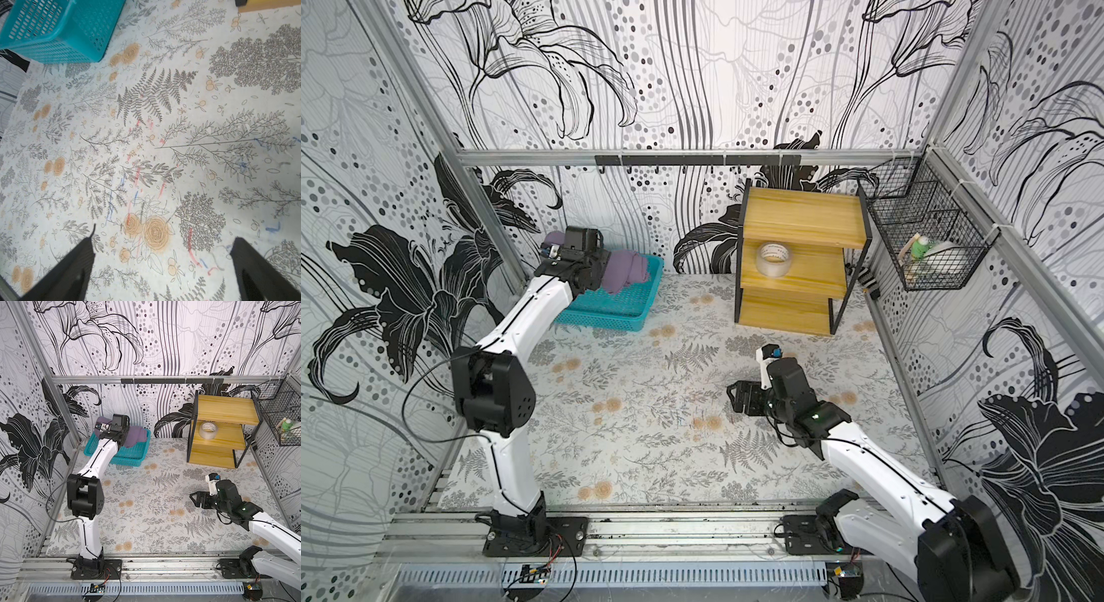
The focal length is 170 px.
In this picture, the teal basket at (55, 34) is left of the gripper or right? Format: JSON
=> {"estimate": "left"}
Am I supposed to move up or down in my camera frame to point at the teal basket at (55, 34)? Format: JSON
=> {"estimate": "up"}
Still short of the teal basket at (55, 34) after the jaws advance 0.1 metres straight ahead? Format: JSON
=> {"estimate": true}
